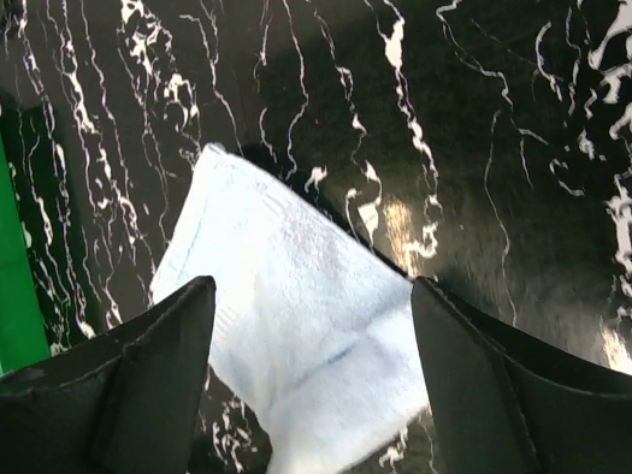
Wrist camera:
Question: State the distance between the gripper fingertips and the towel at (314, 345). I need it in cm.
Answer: 20.0 cm.

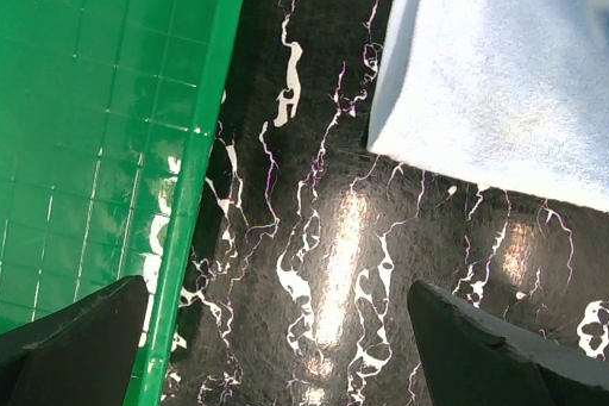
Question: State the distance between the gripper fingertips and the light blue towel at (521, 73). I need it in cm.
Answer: 23.2 cm.

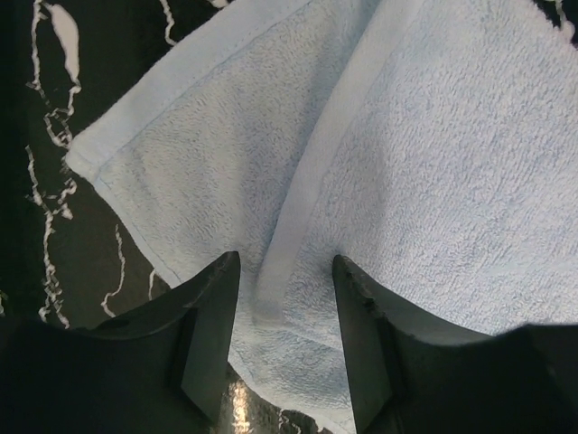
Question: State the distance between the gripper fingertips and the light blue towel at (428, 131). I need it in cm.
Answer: 7.7 cm.

